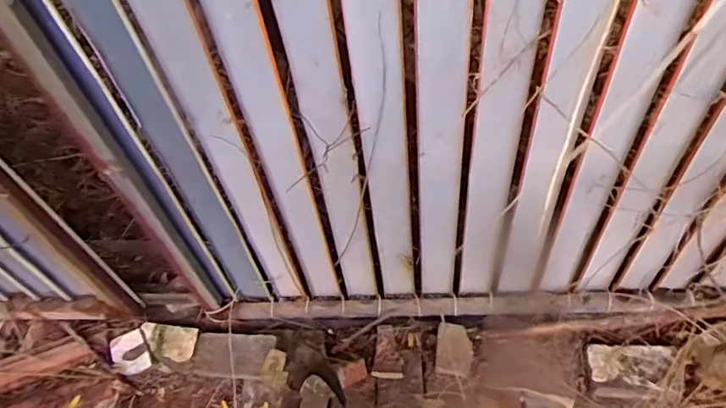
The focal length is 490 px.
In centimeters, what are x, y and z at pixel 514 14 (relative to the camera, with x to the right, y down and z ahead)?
(21.4, -26.6, 69.4)

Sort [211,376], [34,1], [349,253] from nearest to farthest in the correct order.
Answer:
[34,1] → [349,253] → [211,376]

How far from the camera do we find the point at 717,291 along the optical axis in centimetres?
118.7

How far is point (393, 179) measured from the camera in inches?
39.63

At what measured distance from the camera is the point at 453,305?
53.39 inches

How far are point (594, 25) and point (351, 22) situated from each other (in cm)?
35.7

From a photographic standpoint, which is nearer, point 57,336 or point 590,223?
point 590,223

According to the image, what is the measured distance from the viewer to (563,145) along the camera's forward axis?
2.933 feet

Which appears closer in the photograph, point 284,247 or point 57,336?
point 284,247

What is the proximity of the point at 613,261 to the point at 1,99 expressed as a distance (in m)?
1.550

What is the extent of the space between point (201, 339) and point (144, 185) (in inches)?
22.91

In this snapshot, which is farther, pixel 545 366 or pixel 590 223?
pixel 545 366

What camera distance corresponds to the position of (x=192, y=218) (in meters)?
1.175

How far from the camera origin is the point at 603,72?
0.790m

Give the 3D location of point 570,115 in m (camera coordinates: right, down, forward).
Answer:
(0.357, -0.152, 0.847)

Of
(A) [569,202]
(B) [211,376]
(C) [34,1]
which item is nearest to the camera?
(C) [34,1]

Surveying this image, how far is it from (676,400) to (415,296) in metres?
0.667

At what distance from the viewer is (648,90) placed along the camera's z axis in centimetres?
79.6

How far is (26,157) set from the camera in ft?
4.090

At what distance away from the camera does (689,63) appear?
751 mm

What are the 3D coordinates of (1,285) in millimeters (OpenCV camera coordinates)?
(-1018, 230, 1387)

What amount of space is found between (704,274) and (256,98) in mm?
1123

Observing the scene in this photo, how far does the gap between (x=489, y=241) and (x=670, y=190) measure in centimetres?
38.1
